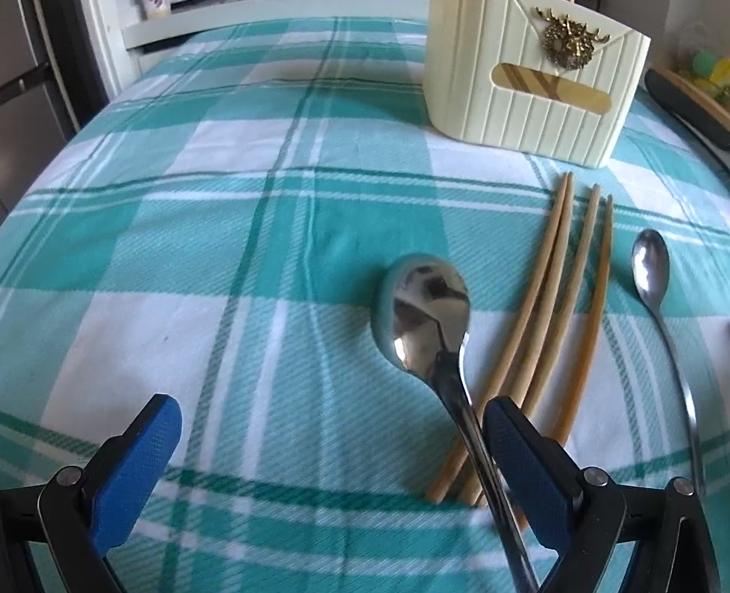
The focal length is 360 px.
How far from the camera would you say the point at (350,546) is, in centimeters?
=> 9.5cm
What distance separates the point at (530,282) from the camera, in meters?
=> 0.162m
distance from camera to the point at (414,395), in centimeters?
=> 12.8cm
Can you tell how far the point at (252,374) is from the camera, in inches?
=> 5.1in
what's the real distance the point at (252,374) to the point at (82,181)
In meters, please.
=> 0.223m
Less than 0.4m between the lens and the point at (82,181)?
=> yes
